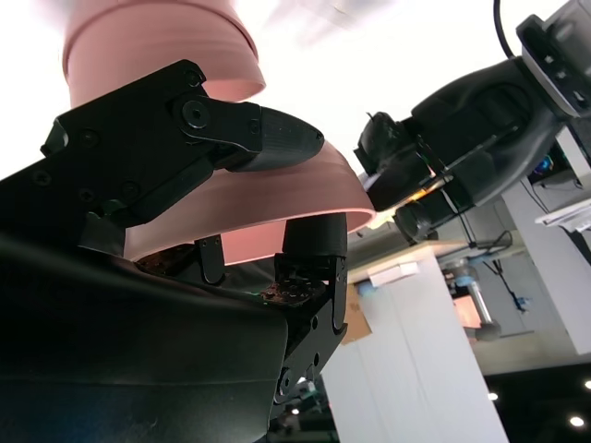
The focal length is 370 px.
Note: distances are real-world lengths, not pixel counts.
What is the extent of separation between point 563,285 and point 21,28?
2.713 meters

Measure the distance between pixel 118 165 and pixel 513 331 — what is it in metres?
4.072

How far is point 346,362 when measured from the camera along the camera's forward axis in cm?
223.4

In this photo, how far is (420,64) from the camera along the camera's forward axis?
0.416 metres

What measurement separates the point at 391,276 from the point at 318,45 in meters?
1.707

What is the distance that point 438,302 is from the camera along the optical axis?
1959 millimetres

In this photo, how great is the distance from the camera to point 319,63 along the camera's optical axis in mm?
365

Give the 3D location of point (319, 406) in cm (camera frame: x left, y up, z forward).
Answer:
(-27.1, -235.0, 464.9)

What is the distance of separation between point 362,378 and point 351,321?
44.6cm

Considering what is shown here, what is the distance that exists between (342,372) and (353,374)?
75mm

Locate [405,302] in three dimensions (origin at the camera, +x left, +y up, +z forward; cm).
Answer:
(-60.8, -44.3, 205.0)

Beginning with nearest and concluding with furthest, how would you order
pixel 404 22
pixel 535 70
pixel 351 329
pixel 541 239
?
pixel 535 70 < pixel 404 22 < pixel 351 329 < pixel 541 239

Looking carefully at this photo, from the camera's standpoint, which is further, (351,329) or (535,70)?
(351,329)

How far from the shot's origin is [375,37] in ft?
1.150

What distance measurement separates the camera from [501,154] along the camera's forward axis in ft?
0.780

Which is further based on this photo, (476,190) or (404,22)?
(404,22)

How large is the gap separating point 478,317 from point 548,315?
1666 millimetres

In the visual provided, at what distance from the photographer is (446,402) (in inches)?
74.25

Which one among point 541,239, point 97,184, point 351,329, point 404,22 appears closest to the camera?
point 97,184

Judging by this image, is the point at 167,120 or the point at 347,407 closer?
the point at 167,120

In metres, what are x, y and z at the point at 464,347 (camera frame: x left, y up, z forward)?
(-0.865, -0.642, 1.871)

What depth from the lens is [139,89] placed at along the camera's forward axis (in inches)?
3.12

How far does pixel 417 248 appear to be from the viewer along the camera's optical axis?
160.8 cm
